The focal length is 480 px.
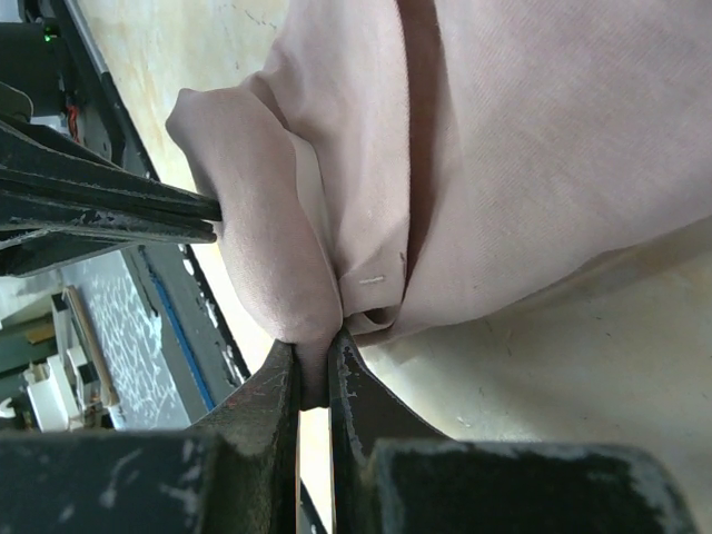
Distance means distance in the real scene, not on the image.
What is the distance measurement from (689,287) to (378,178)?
6.3 cm

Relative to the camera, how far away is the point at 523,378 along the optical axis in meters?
0.112

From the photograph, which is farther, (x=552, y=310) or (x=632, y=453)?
(x=552, y=310)

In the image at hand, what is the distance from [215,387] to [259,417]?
8.93 inches

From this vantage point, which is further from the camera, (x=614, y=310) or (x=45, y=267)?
(x=45, y=267)

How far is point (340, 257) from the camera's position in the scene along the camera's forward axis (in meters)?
0.130

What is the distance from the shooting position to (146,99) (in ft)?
0.845

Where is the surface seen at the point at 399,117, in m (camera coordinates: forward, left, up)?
(0.102, -0.009, 0.032)

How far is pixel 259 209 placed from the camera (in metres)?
0.121

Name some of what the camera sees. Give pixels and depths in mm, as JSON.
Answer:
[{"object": "cloth", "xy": [551, 145], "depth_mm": 68}]

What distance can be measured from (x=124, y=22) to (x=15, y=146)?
18.7 centimetres

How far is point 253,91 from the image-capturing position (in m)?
0.138

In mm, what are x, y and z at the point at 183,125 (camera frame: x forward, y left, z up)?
(129, 47, 39)

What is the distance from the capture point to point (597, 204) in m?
0.068

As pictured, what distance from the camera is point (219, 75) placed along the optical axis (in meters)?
0.185

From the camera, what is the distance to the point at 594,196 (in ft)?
0.221

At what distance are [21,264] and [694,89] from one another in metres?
0.174
